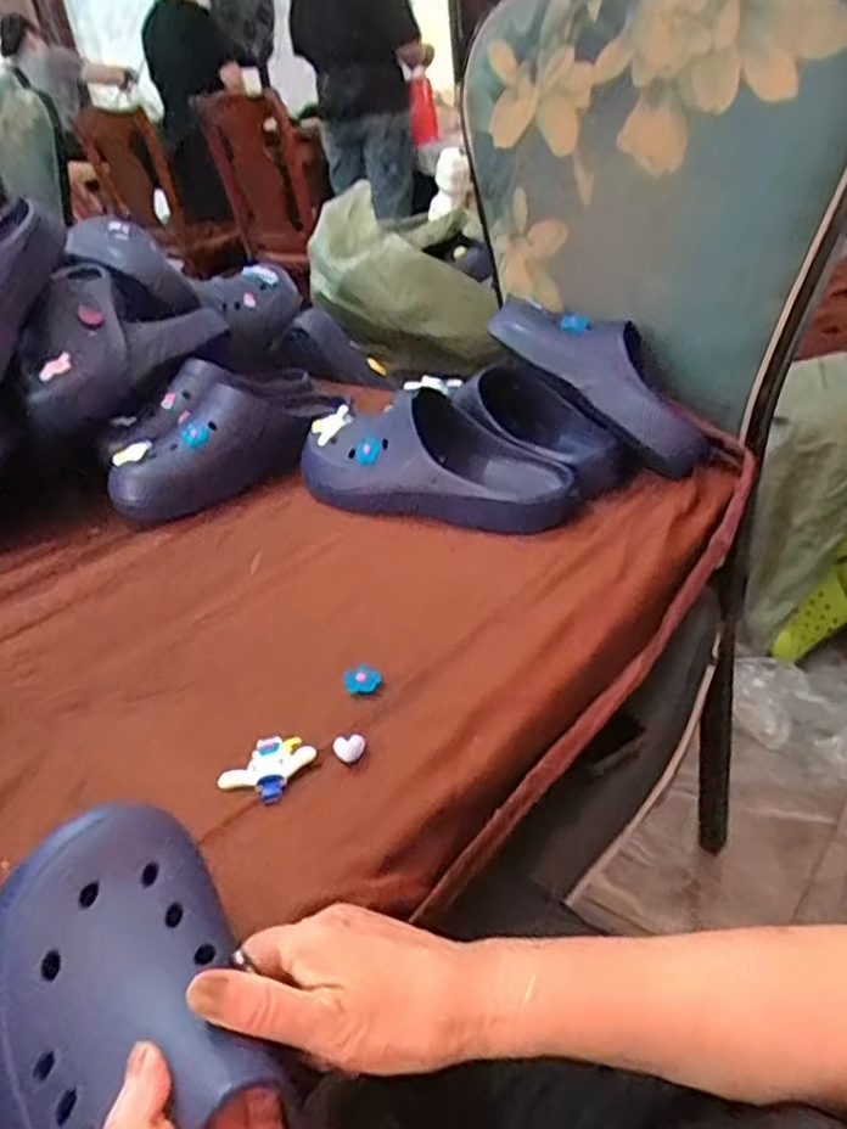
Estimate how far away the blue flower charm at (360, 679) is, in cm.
54.8
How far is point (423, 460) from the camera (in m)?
0.711
